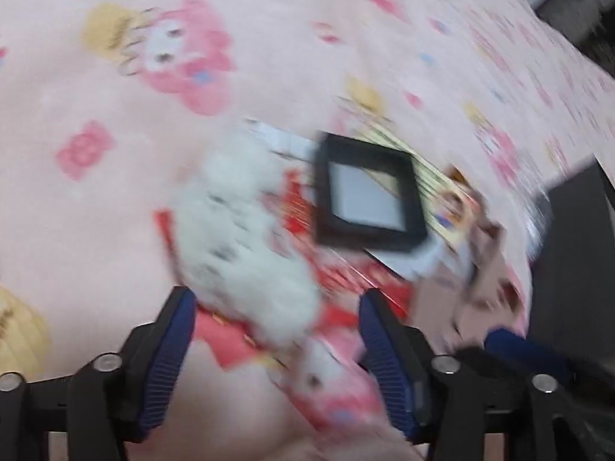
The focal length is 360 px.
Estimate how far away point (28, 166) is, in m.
0.140
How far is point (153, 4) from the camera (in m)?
0.203
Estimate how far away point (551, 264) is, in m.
0.277
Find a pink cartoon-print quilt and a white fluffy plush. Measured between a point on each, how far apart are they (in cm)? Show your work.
Pink cartoon-print quilt: at (42, 43), depth ≈ 15.8 cm
White fluffy plush: at (232, 264), depth ≈ 14.5 cm
Gap in the image plane ≈ 16.4 cm
Depth gap = 15.8 - 14.5 = 1.3 cm
Distance = √(gap in the image plane² + depth gap²) = √(16.4² + 1.3²) = 16.5 cm
